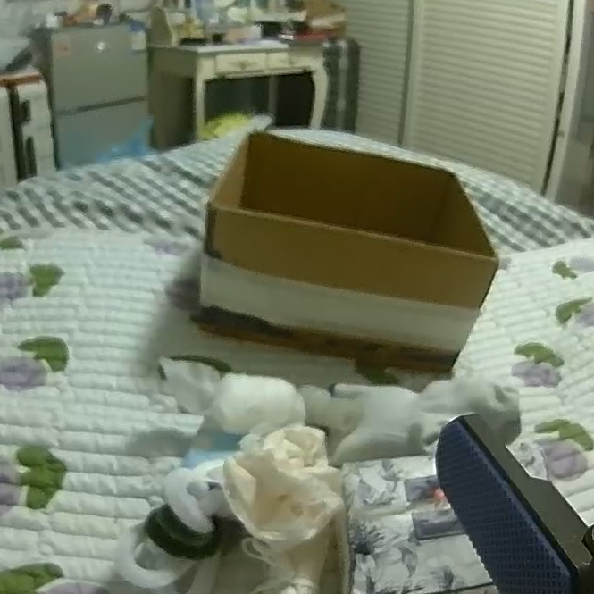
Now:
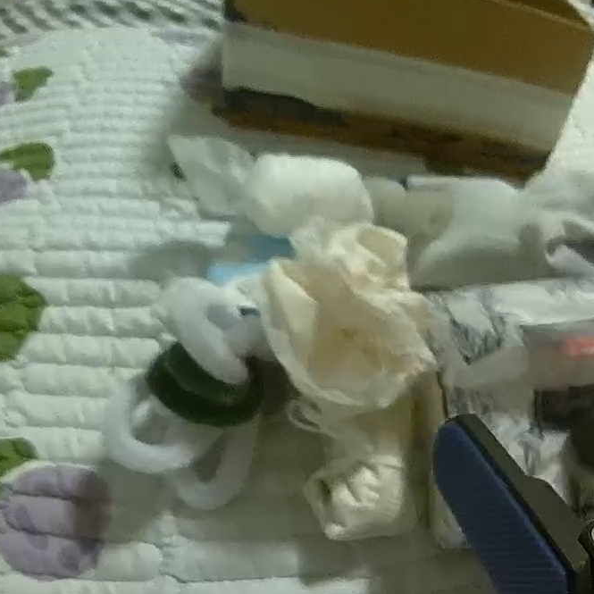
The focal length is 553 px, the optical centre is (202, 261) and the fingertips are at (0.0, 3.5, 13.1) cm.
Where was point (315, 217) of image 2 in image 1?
[261, 423]
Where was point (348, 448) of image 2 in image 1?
[279, 573]
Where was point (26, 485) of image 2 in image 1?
out of view
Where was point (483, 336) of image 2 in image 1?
[379, 490]
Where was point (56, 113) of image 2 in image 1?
[67, 313]
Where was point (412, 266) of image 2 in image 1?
[331, 450]
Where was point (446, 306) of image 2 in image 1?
[357, 471]
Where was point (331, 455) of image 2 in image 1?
[267, 577]
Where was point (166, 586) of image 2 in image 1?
out of view
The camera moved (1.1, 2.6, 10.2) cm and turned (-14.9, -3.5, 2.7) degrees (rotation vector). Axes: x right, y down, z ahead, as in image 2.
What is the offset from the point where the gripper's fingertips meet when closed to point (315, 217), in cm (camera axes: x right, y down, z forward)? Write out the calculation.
Same point in image 1: (261, 423)
Lens distortion: too large to triangulate
Depth by eye ≈ 21.7 cm
Right of the camera = (x − centre x) × depth / focal length = (315 − 202) × 21.7 / 553 = 4.4 cm
Down from the camera = (y − centre y) × depth / focal length = (217 − 261) × 21.7 / 553 = -1.7 cm
From the fingertips = (right, down, depth) − fingertips = (4.4, -1.7, 21.7) − (0.0, 3.5, 13.1) = (4.4, -5.2, 8.6) cm
Would closing now pinch that exact spot? no
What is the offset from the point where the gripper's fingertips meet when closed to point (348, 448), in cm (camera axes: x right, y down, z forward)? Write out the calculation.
Same point in image 1: (279, 573)
Lens distortion: too large to triangulate
Depth by eye ≈ 16.5 cm
Right of the camera ≈ 4.7 cm
Down from the camera ≈ 6.0 cm
From the fingertips = (right, down, depth) − fingertips = (4.7, 6.0, 16.5) − (0.0, 3.5, 13.1) = (4.7, 2.5, 3.4) cm
Would closing now pinch that exact spot? no
